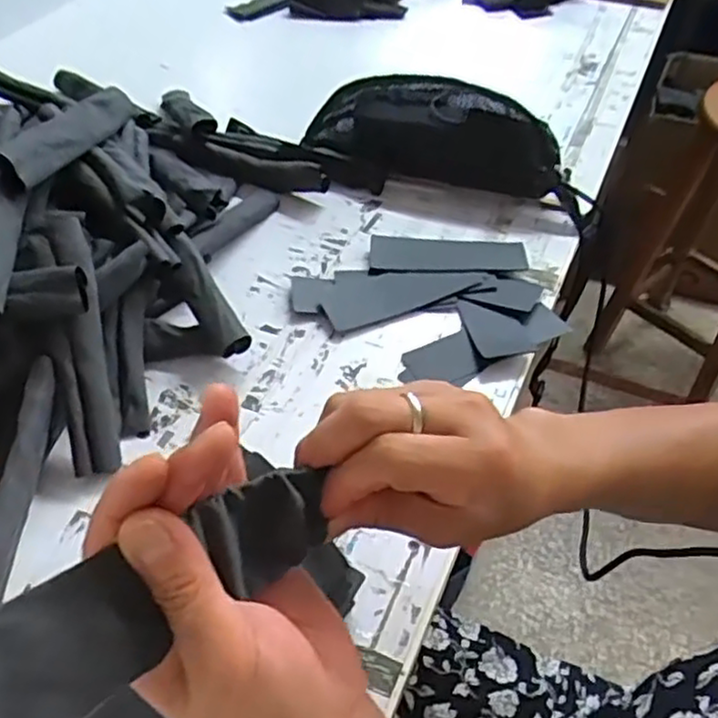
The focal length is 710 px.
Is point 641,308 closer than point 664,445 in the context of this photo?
No

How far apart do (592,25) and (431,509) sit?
98.5 centimetres

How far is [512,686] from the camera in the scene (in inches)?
22.67

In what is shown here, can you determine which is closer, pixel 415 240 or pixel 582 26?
pixel 415 240

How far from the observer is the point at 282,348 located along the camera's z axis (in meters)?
0.614

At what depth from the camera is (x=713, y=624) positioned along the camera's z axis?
1.240 metres

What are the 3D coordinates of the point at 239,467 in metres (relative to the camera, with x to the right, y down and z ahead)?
(-0.048, 0.044, 0.283)

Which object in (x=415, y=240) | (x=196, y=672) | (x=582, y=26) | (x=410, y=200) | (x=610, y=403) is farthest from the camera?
(x=610, y=403)

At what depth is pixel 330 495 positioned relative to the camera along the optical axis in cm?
27.7

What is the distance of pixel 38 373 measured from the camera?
0.500 meters

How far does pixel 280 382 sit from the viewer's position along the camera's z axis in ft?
1.932

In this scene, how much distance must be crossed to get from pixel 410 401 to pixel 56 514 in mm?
335

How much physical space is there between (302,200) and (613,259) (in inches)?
36.74

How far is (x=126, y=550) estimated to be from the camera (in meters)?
0.239

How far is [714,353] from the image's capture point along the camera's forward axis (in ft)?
4.658

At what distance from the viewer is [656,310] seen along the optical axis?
1.661 meters

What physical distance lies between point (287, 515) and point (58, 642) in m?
0.088

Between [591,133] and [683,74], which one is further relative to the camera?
[683,74]

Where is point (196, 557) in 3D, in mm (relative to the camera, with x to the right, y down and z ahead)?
(-56, 68, 244)

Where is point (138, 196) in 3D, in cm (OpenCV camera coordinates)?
(-18.1, -13.4, 58.3)

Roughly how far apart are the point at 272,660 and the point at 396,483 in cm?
7.5

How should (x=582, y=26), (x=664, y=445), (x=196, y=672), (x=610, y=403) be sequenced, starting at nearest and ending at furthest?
(x=196, y=672) < (x=664, y=445) < (x=582, y=26) < (x=610, y=403)

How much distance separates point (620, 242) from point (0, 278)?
4.121 feet
